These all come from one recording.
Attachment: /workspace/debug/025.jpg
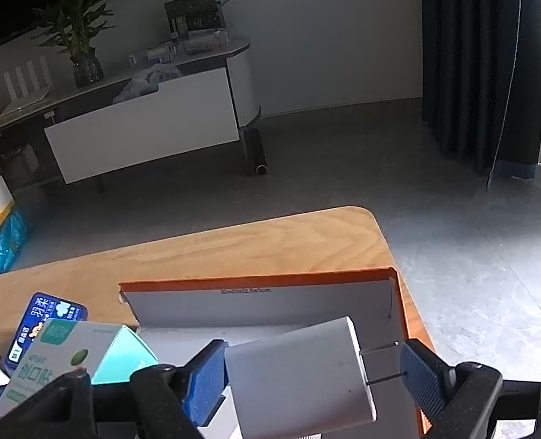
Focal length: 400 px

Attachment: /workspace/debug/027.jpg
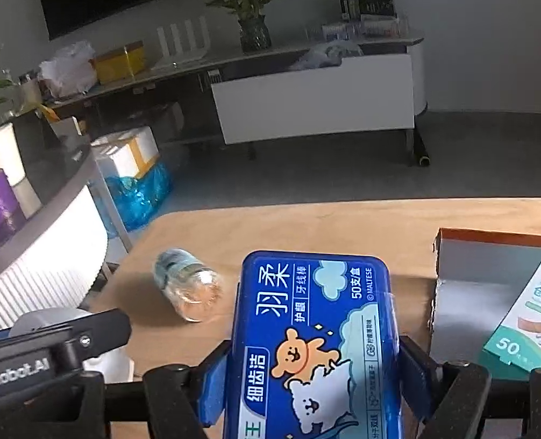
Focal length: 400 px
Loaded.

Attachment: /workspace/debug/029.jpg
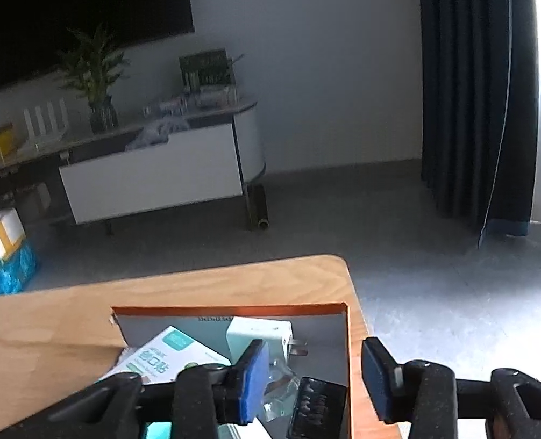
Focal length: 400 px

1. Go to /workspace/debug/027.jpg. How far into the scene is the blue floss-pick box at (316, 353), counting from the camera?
0.116 m
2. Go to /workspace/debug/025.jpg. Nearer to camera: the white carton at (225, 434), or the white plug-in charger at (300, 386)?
the white plug-in charger
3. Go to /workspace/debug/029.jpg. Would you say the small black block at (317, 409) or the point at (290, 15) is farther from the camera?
the point at (290, 15)
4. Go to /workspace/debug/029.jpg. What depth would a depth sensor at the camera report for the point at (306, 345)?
0.314 m
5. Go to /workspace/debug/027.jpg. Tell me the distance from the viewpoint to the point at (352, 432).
0.099 m
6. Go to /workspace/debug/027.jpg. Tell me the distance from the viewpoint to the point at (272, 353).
0.117 m
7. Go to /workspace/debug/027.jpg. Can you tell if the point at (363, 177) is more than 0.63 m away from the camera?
yes
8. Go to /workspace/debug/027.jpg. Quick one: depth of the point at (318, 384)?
0.109 m
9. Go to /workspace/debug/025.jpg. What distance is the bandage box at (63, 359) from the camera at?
0.158 m
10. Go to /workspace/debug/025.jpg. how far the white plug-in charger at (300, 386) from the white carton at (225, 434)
0.123 m
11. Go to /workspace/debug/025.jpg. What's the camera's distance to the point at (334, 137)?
1.493 m
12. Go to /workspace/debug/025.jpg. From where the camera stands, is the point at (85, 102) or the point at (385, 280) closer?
the point at (385, 280)
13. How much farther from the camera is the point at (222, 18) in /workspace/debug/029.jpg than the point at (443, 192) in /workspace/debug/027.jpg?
0.275 m
